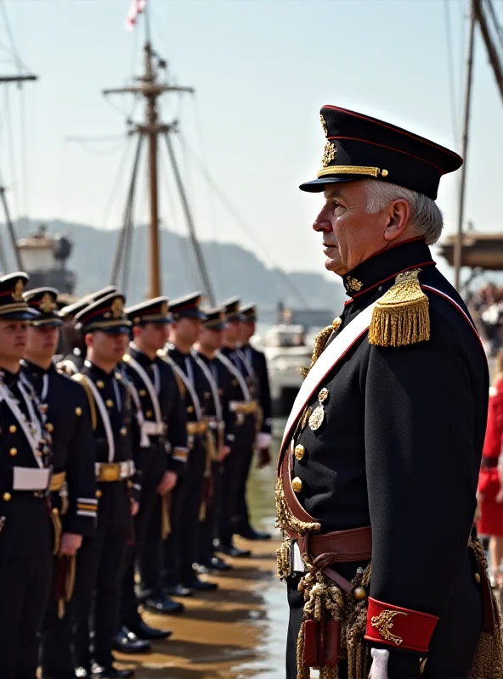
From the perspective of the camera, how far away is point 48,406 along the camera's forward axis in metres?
5.86

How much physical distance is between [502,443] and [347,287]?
4.71 meters

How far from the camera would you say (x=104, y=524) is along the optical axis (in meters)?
6.66

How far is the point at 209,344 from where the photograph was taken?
10141 mm

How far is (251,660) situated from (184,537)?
2255 millimetres

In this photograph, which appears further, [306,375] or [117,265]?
[117,265]

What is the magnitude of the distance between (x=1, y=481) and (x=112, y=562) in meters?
1.68

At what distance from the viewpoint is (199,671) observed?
685 centimetres

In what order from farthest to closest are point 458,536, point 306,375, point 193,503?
point 193,503 > point 306,375 > point 458,536

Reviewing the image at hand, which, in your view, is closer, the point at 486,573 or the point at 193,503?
the point at 486,573

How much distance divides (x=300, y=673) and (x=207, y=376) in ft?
22.5

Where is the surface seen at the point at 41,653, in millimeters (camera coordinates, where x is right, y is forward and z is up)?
(-1091, 6312, -1629)

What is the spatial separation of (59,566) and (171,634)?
73.3 inches

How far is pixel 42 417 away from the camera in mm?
5664

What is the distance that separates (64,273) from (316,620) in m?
34.3

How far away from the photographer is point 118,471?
22.2ft

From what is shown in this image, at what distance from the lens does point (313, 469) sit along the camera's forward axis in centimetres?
290

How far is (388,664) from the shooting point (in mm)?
2582

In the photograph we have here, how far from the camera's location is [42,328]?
239 inches

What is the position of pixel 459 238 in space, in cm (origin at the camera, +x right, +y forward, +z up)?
(265, 1555, 130)

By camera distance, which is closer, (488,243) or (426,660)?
(426,660)

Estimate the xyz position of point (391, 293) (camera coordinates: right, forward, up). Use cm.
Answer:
(32, 280, 11)

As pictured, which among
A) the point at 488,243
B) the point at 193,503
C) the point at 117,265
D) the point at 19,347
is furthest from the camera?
the point at 117,265
